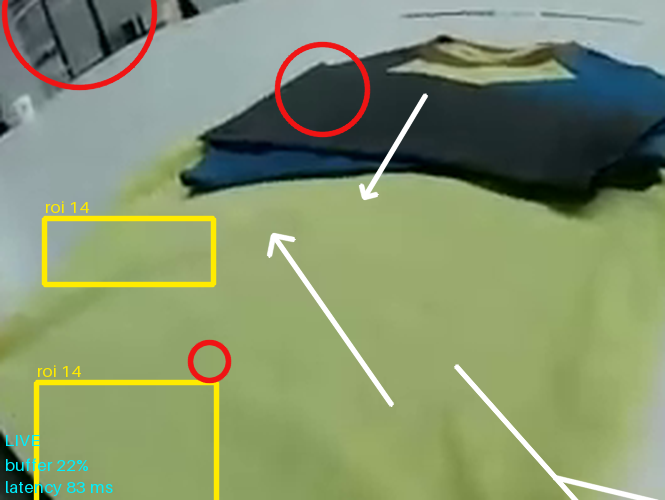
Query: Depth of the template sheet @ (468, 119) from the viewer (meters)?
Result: Looks like 0.300 m.
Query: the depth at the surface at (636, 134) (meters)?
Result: I'd say 0.237 m.
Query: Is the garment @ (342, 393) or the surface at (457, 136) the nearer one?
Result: The garment @ (342, 393), by the look of it.
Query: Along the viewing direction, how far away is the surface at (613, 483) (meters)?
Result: 0.111 m.
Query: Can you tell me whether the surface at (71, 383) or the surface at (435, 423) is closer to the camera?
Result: The surface at (435, 423), I think.
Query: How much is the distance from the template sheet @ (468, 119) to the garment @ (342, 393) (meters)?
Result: Close to 0.197 m.
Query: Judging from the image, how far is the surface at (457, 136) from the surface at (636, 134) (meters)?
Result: About 0.094 m, straight-line.
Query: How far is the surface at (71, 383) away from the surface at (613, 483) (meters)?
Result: They're about 0.229 m apart.
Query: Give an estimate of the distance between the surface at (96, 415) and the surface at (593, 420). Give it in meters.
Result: Somewhere around 0.189 m.
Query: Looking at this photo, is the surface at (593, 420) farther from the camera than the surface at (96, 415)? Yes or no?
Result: no
